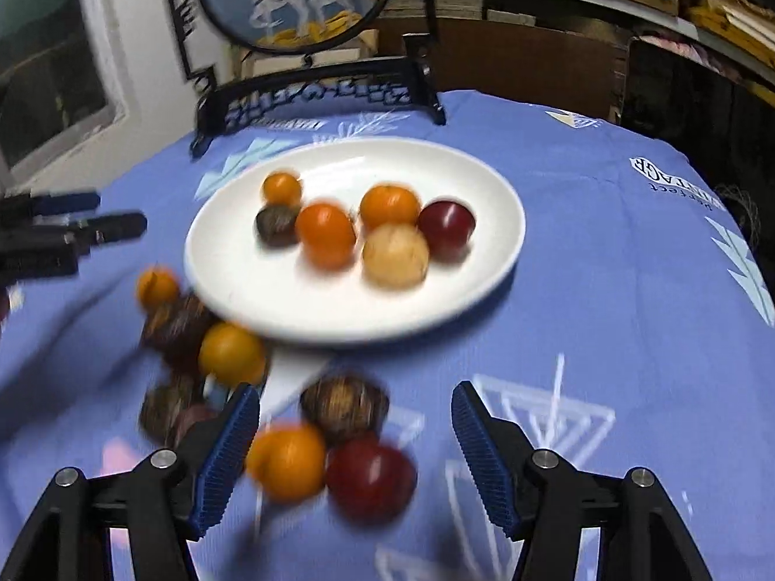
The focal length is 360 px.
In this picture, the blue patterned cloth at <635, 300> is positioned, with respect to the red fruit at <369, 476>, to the right.
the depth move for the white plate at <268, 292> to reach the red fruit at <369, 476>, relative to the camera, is closer
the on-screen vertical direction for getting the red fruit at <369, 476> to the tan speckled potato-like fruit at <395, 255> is up
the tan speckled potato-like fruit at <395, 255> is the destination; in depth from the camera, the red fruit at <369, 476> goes farther
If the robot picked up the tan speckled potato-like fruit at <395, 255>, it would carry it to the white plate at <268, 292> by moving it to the left in the frame.
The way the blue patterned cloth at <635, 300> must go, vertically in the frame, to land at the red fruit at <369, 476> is down.
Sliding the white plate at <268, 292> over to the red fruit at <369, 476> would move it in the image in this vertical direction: down.
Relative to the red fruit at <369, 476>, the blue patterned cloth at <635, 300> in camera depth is farther.
